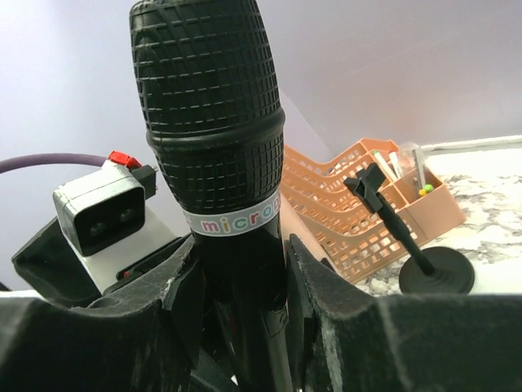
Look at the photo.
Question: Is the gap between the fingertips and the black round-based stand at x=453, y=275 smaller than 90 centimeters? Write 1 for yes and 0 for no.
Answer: 1

